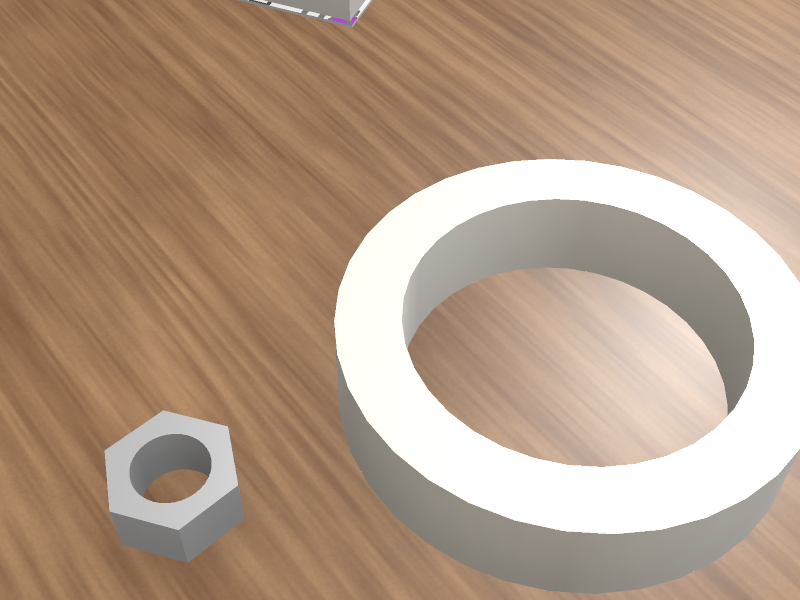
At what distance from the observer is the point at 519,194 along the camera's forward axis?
0.261m

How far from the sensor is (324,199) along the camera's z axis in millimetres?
294

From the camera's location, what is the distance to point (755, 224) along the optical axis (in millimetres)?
289

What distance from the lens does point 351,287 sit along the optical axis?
0.240m

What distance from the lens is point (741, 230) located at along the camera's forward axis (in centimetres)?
25.3

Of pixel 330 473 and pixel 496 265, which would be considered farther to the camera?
pixel 496 265

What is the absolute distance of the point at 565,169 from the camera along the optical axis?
0.267 metres

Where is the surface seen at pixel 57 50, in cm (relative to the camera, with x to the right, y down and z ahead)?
(-10.7, -7.8, 33.8)

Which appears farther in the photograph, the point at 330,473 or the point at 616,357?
the point at 616,357

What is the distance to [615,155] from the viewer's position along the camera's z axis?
12.10 inches

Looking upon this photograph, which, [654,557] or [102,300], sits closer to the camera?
[654,557]

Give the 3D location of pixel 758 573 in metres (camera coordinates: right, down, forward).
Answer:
(0.073, 0.056, 0.221)

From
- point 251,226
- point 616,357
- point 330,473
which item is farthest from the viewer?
point 251,226

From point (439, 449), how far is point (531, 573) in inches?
1.23

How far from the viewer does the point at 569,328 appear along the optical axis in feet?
0.867

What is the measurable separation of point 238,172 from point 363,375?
10.0cm

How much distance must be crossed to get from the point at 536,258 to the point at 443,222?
0.033 meters

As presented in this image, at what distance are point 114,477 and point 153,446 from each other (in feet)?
0.037

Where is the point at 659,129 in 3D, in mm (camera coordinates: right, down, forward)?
(76, -50, 315)

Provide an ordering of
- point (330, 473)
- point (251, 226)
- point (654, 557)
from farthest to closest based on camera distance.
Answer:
point (251, 226)
point (330, 473)
point (654, 557)

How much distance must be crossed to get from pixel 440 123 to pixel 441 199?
0.207ft

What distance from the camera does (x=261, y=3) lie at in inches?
13.97
